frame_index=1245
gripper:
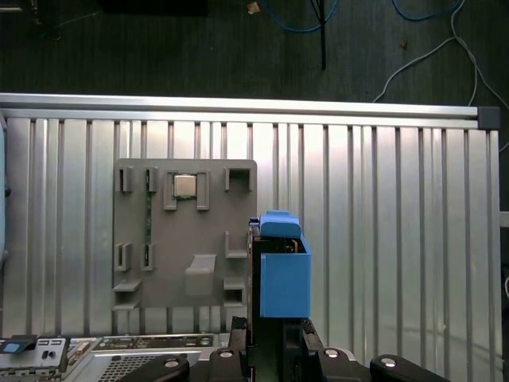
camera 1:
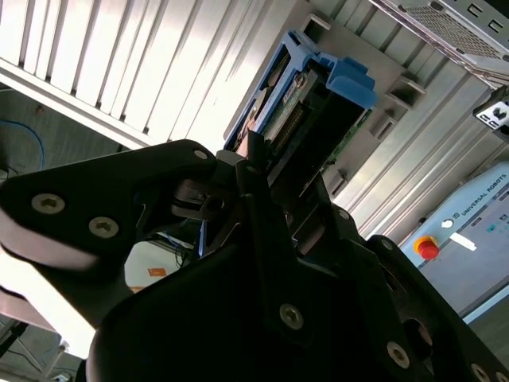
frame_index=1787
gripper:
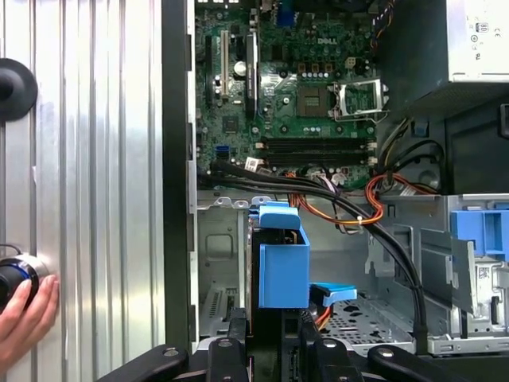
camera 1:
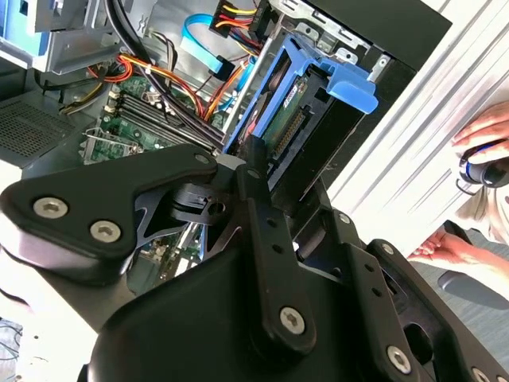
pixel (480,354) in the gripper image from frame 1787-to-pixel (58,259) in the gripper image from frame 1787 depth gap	13.8 centimetres
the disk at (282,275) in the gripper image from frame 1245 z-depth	11.7 centimetres
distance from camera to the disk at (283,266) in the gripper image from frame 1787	12.2 centimetres
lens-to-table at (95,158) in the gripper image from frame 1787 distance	42.1 centimetres
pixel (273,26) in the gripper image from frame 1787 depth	42.1 centimetres
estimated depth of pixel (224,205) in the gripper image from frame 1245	46.3 centimetres
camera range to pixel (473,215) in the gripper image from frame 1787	27.1 centimetres
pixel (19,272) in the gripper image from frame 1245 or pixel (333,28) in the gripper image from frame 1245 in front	pixel (19,272) in the gripper image from frame 1245
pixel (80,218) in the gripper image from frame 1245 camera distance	45.2 centimetres
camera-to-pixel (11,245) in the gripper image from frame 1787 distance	40.8 centimetres
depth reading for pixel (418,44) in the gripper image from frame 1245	139.2 centimetres
